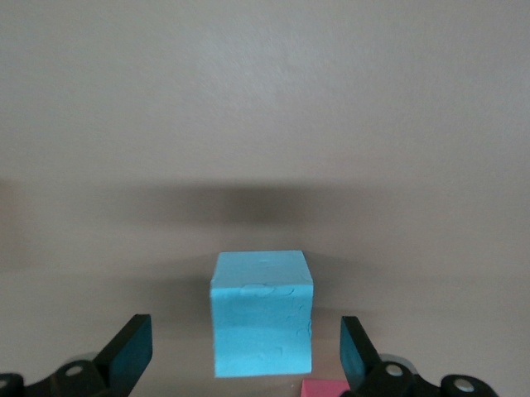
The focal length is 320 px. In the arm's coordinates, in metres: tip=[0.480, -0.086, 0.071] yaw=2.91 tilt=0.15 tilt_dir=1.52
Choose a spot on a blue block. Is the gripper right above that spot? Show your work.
Blue block: at (260, 289)
Where the gripper would land: (248, 303)
Gap right in the image ≈ 0.007 m
Gap up in the image ≈ 0.007 m
Image right, in the arm's axes = (cos(yaw), sin(yaw)) = (cos(2.91), sin(2.91)) = (-0.973, 0.230)
Image up, in the arm's axes = (-sin(yaw), cos(yaw)) = (-0.230, -0.973)
Move = gap right * image right + gap up * image up = 0.007 * (-0.973, 0.230) + 0.007 * (-0.230, -0.973) = (-0.008, -0.005) m
Target = tip + move = (0.480, -0.086) + (-0.008, -0.005) = (0.472, -0.091) m
Length of the move = sqrt((-0.008)^2 + (-0.005)^2) = 0.009 m
Lined up (within 0.02 m)? 0.009 < 0.02, so yes
